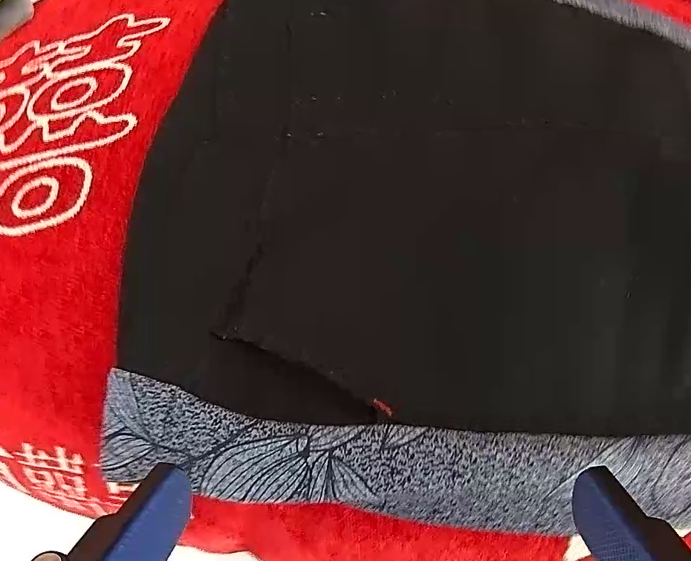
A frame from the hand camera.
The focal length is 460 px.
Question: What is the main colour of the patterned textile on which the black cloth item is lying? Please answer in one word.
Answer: Red

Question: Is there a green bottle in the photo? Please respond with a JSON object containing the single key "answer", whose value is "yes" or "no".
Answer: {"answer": "no"}

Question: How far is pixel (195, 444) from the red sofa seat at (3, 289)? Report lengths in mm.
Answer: 152

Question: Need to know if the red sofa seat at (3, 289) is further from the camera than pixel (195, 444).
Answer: Yes

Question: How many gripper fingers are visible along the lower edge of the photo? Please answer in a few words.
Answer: Two gripper fingers

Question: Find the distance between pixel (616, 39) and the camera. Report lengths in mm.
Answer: 234

